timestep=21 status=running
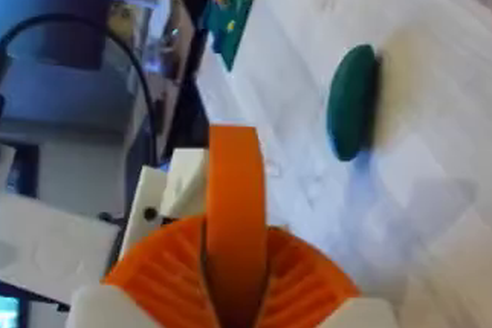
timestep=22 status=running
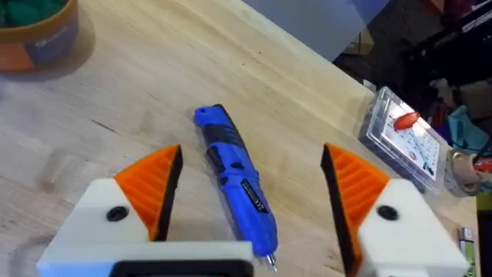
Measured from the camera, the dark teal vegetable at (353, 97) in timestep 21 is 44 cm away.
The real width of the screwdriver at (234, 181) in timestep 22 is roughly 5 cm.
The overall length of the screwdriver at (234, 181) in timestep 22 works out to 20 cm.
